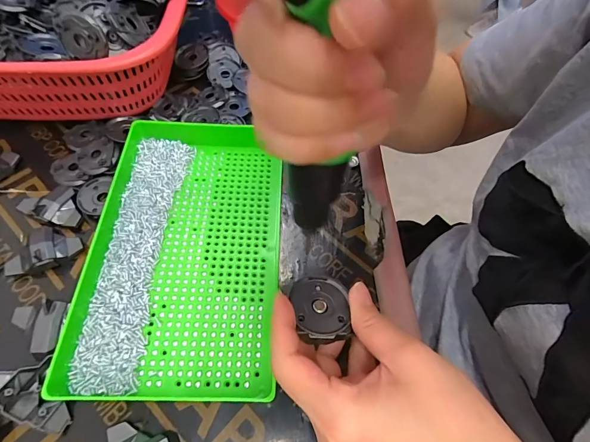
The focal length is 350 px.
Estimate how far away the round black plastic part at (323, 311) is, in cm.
22.3
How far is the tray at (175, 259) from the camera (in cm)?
30.0
